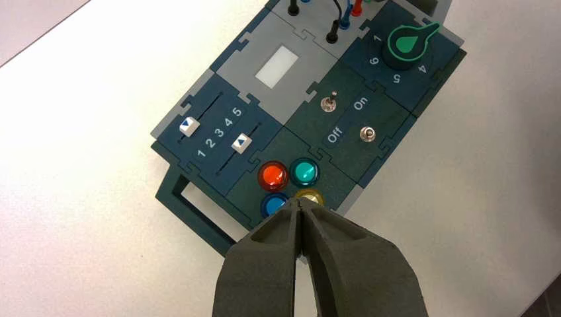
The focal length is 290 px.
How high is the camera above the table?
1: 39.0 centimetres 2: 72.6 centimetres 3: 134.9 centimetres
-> 1
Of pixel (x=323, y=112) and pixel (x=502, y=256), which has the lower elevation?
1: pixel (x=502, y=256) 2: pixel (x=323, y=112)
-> 1
